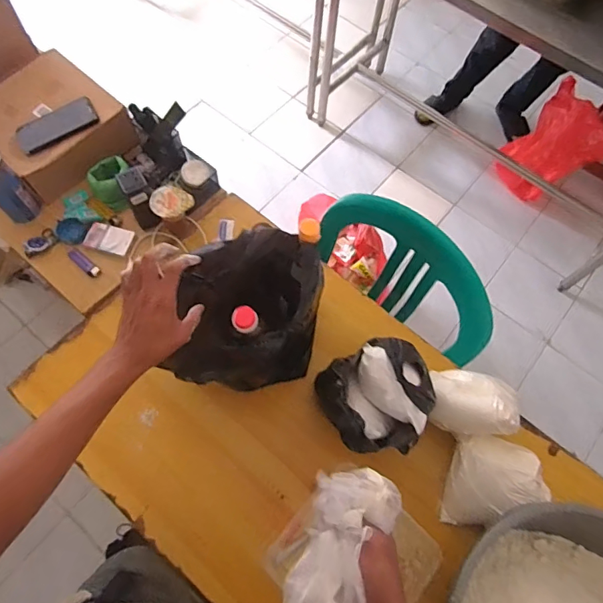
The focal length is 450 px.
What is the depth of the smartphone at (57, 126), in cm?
95.6
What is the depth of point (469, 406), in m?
0.728
